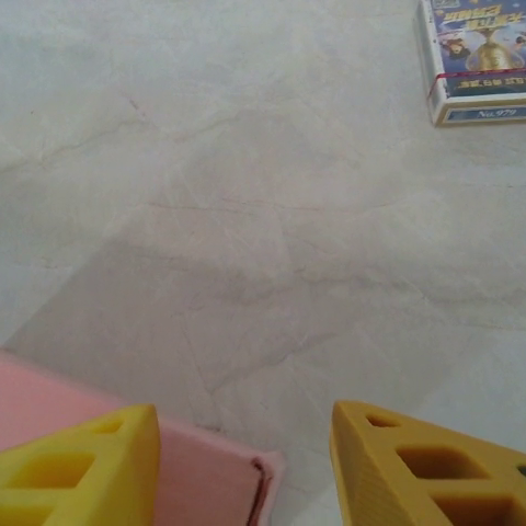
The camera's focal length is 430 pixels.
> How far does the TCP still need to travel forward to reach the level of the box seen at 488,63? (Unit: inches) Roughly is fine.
7 in
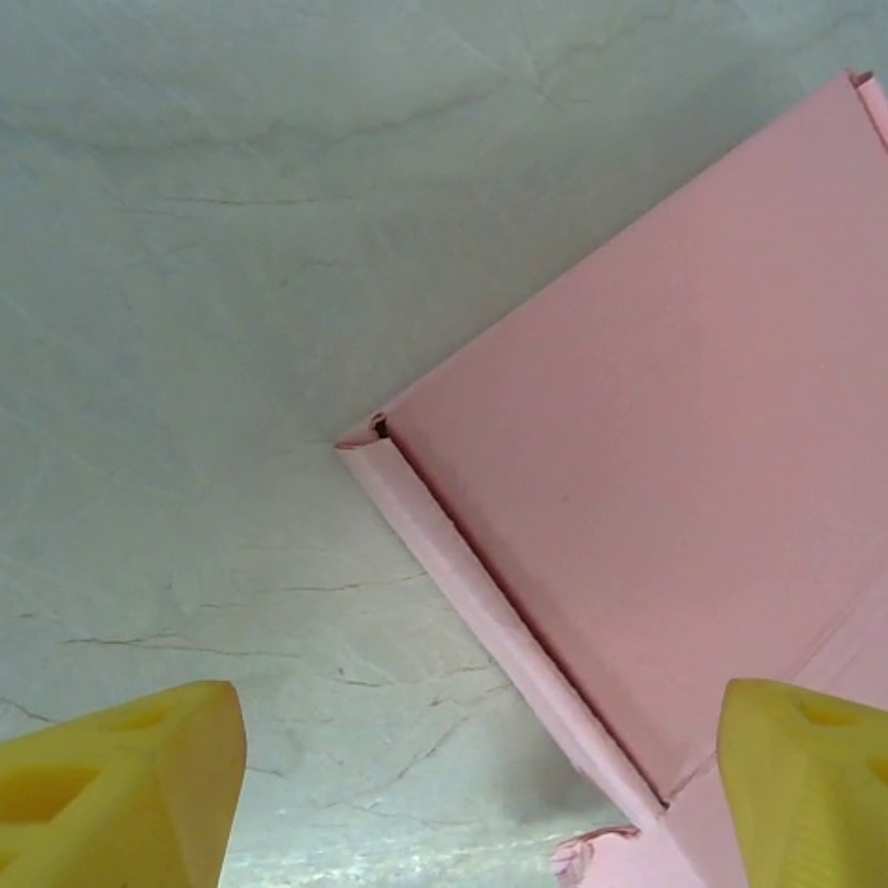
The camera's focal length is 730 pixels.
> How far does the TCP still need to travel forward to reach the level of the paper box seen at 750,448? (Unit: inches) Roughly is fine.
3 in
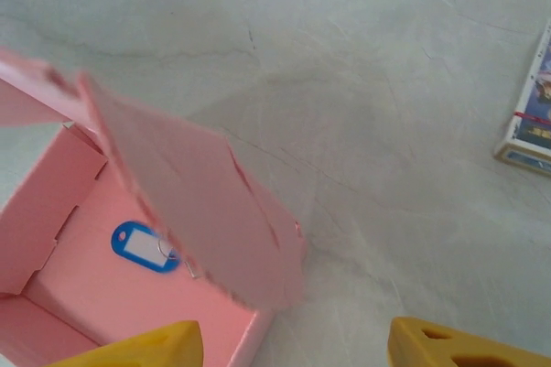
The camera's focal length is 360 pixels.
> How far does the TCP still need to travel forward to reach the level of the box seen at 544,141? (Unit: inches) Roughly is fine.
5 in
